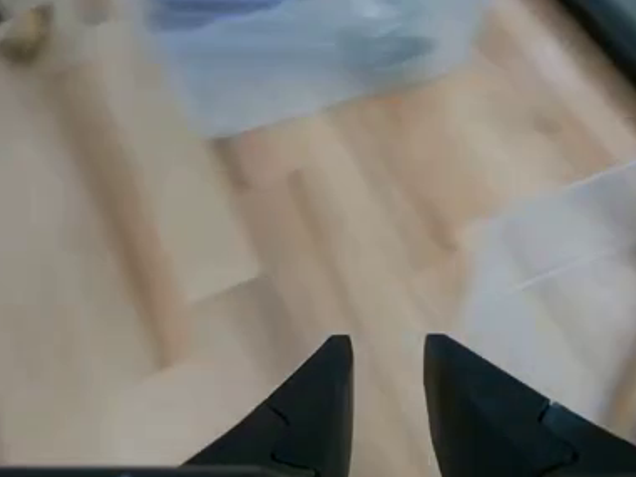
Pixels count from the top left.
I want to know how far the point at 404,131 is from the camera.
I'd estimate 31.4 centimetres.
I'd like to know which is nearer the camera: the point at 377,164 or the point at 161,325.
The point at 161,325 is in front.
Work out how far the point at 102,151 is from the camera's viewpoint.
Depth: 30.7 centimetres.
